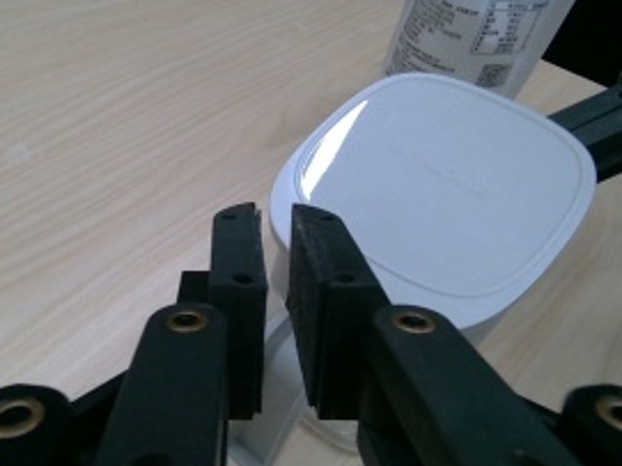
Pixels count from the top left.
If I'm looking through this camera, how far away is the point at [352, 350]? ~8.5 cm
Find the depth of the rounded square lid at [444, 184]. ~14.6 cm
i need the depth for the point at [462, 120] ~16.1 cm
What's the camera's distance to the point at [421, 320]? ~7.9 cm
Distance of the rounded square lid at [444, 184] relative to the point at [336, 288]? ~7.5 cm
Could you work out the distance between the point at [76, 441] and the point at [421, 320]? ~5.2 cm
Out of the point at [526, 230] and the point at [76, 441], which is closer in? The point at [76, 441]
